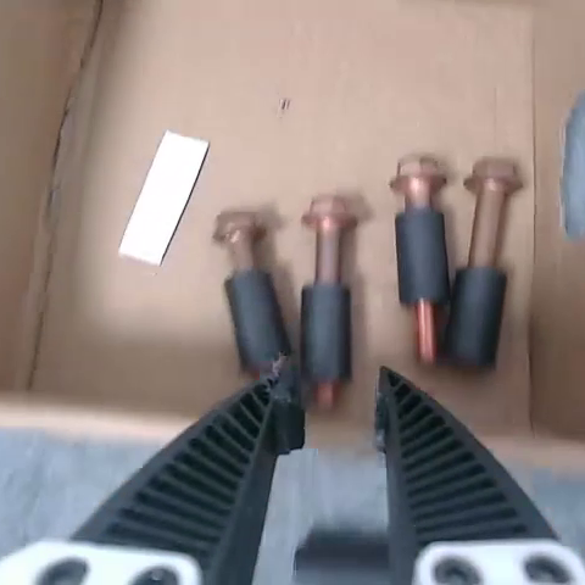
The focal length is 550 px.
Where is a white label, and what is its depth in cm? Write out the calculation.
Position in the image: (165, 196)
Edge pixels: (138, 261), (188, 137)
Size in the image = √((188 - 138)² + (261 - 137)²) = 134 px
Actual size ≈ 5.3 cm
Depth = focal length · actual size / size in the image = 550 · 5.3 / 134 = 21.8 cm
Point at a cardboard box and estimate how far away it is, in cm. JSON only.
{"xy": [315, 73], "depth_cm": 22.5}
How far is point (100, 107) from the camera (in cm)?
22.3
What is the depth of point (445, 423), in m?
0.110
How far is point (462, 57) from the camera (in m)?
0.225
